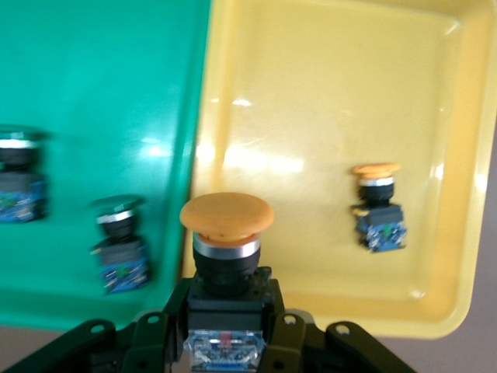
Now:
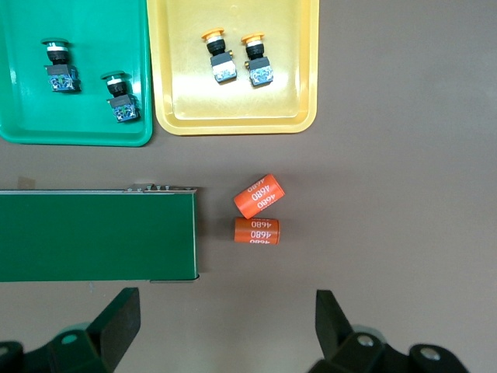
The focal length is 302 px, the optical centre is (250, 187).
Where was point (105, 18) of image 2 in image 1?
[120, 99]
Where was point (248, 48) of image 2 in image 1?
[367, 187]
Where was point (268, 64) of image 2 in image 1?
[400, 218]
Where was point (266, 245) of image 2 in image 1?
out of view
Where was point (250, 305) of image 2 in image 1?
out of view
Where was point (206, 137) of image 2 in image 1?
hidden
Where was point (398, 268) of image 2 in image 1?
out of view
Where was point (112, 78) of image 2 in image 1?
[113, 211]
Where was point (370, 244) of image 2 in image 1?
out of view
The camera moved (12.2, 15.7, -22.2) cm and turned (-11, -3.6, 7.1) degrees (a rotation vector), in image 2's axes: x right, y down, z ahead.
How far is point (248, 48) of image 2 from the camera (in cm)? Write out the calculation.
Same point in image 1: (367, 187)
Lens distortion: small
With the camera's turn undone = (367, 187) rotated by (11, 3.6, -7.1) degrees = (388, 111)
Shift in x = 388 - 248 = 140 px
Pixels from centre = 388 - 250 = 138 px
Depth = (focal length * move right - pixels from centre * move ahead) / shift = (302 * 12.2 - 138 * (-22.2)) / 140 = (3684.4 - (-3063.6)) / 140 = 6748 / 140 = 48.2 cm
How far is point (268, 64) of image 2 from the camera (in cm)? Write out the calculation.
Same point in image 1: (400, 218)
Lens distortion: small
With the camera's turn undone = (400, 218) rotated by (11, 3.6, -7.1) degrees = (424, 139)
Shift in x = 424 - 268 = 156 px
Pixels from centre = 424 - 250 = 174 px
Depth = (focal length * move right - pixels from centre * move ahead) / shift = (302 * 12.2 - 174 * (-22.2)) / 156 = (3684.4 - (-3862.8)) / 156 = 7547.2 / 156 = 48.4 cm
